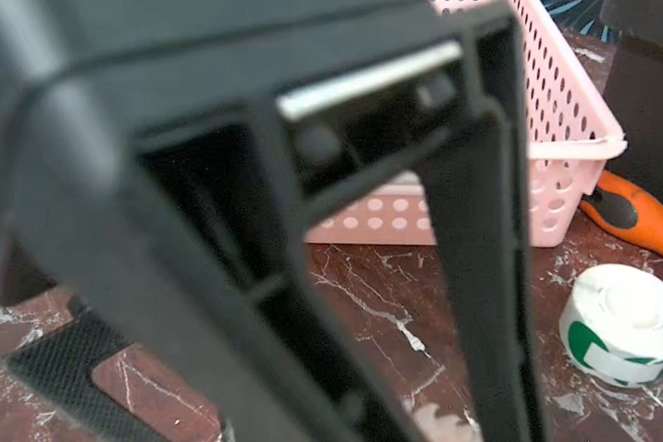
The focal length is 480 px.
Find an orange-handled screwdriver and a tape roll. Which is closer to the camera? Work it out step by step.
Orange-handled screwdriver: at (622, 209), depth ~ 29.5 cm
Tape roll: at (626, 326), depth ~ 23.5 cm
Depths: 23.5 < 29.5
Closer: tape roll
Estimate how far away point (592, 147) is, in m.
0.238
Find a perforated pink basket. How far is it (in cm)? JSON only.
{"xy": [560, 103], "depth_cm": 31.3}
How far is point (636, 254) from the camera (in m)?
0.300
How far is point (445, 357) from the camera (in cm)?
25.2
